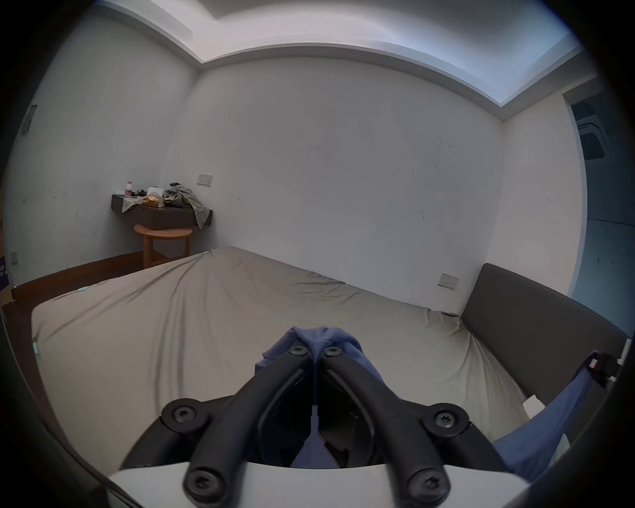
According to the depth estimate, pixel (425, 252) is 1.212 metres from the camera.
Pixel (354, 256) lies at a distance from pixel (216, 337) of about 1.017 metres.
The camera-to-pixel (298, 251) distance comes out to 1.370 metres.
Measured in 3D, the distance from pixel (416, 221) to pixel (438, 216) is 0.181 metres.
